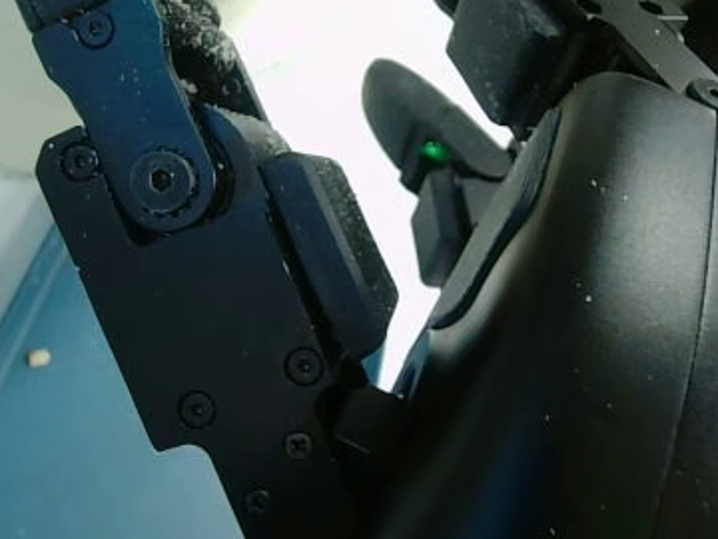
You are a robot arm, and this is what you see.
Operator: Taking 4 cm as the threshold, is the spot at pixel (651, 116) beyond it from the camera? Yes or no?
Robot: Yes
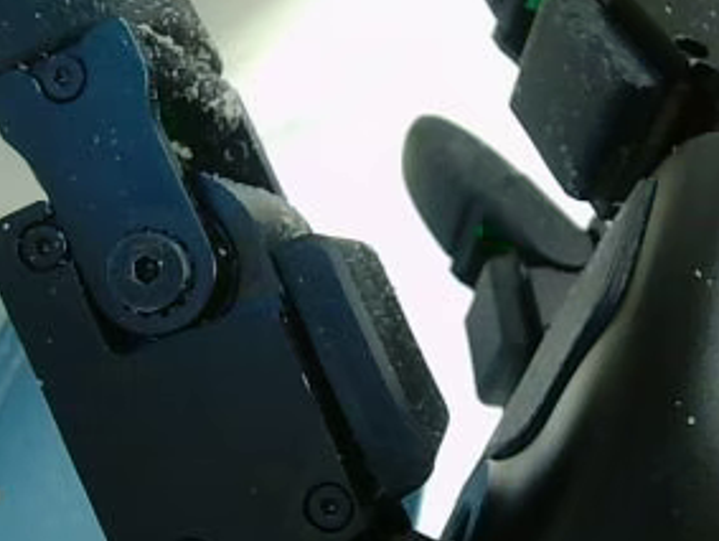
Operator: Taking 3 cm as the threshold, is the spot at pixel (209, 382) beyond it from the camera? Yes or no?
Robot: Yes
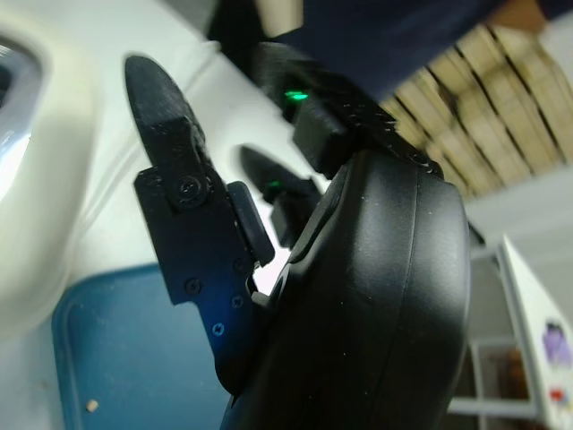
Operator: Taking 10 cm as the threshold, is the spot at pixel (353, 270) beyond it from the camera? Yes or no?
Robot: No
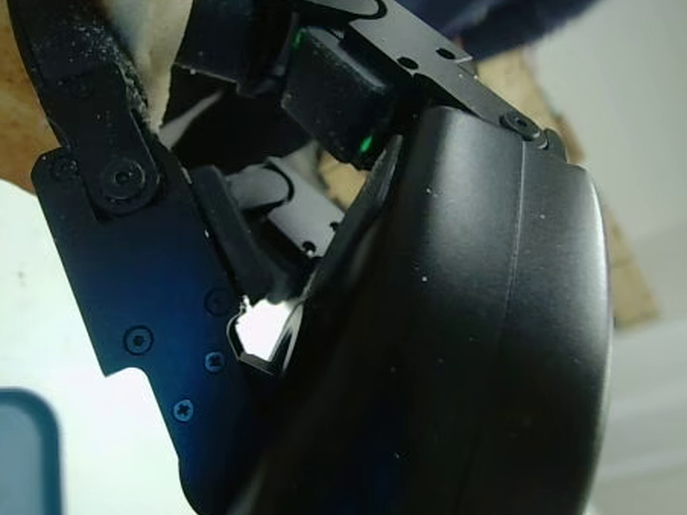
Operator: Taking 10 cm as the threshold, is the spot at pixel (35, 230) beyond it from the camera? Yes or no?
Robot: Yes
